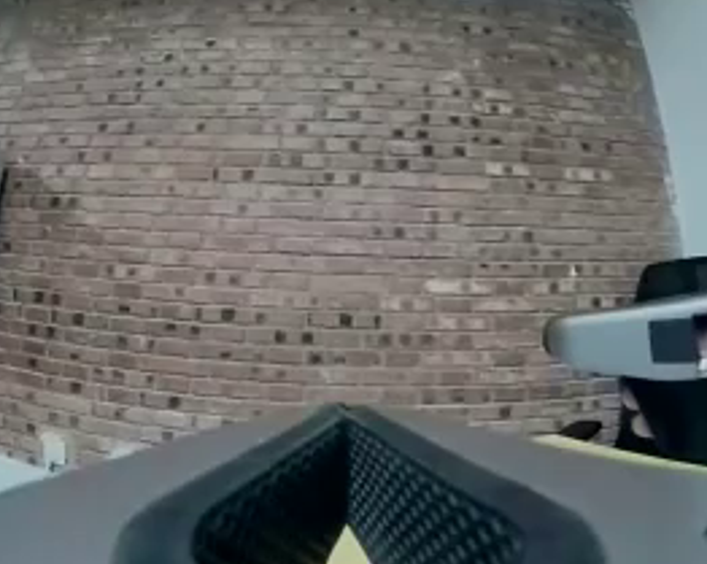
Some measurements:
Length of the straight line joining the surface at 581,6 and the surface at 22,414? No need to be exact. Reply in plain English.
roughly 2.9m

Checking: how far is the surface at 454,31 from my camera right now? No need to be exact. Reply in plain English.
Its depth is about 1.4m.

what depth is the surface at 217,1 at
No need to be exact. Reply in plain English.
Estimated at 1.4m.

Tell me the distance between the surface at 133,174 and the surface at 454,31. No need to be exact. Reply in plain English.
Roughly 1.4m.

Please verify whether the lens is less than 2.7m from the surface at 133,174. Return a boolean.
true

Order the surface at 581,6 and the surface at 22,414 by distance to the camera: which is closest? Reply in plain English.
The surface at 22,414 is in front.

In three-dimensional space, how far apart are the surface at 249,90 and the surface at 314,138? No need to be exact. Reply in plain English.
That's roughly 0.3m.

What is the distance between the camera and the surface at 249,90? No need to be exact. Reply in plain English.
About 1.3m.

